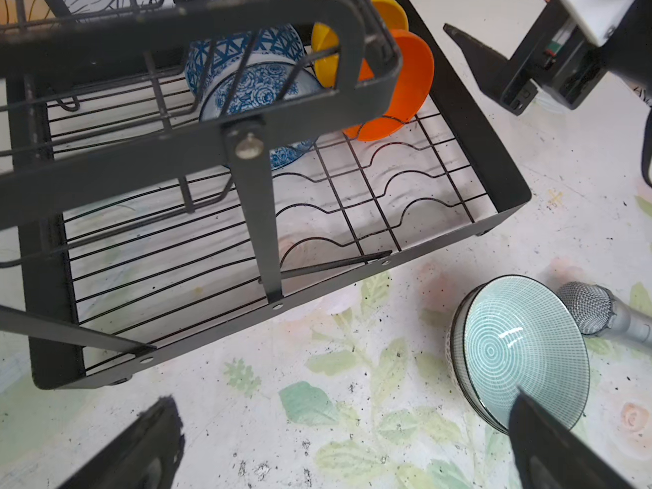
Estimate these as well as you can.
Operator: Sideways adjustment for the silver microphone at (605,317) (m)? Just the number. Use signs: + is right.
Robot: 0.24
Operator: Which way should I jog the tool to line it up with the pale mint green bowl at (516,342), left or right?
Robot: right
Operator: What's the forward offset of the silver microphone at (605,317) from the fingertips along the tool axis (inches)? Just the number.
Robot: 7
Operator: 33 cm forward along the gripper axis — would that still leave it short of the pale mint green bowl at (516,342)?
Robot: no
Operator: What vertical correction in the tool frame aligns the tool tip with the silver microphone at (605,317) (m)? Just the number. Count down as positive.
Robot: 0.12
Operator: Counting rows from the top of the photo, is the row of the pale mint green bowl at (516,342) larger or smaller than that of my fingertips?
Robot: smaller
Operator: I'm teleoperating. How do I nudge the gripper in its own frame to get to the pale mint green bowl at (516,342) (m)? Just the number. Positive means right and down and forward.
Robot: [0.16, 0.14, 0.17]
